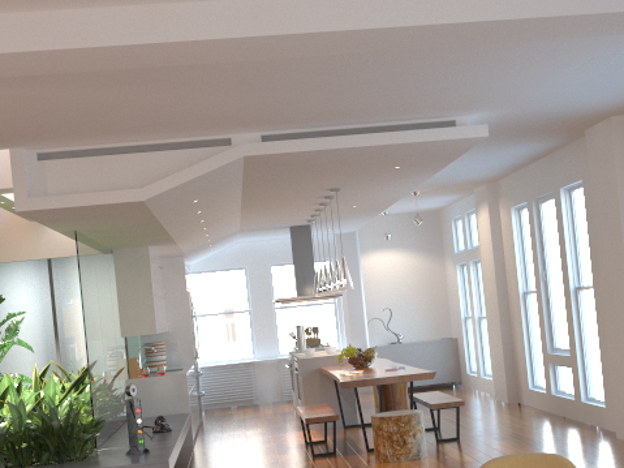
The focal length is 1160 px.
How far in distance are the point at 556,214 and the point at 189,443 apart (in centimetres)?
482

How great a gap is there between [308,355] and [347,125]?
5.71 meters

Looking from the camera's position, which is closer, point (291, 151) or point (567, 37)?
point (567, 37)

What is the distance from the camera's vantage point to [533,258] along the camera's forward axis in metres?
12.6

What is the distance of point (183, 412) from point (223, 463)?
6.56ft

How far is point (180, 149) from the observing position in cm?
851

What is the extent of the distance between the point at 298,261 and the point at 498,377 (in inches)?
125

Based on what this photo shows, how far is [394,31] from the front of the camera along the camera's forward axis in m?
5.39

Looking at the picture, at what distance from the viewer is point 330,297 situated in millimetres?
15389

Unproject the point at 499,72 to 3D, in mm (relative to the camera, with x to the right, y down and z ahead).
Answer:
(1144, -984, 7024)

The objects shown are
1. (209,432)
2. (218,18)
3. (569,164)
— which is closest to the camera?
(218,18)

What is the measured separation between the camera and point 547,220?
1218cm

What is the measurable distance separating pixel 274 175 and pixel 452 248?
788cm

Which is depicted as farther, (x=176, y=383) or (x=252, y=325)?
(x=252, y=325)

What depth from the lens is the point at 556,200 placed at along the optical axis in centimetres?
1151

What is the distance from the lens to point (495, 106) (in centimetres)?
829

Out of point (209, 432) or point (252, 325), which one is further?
point (252, 325)

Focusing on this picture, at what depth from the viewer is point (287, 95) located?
7183mm

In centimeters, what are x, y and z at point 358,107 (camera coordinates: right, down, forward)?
(32, -85, 783)

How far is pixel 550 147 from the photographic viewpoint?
436 inches

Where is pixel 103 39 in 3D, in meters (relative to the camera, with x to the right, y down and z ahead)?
(-0.91, -0.85, 5.20)

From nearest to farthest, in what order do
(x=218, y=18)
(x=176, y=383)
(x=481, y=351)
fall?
(x=218, y=18) < (x=176, y=383) < (x=481, y=351)

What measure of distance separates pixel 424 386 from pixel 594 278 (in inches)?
298
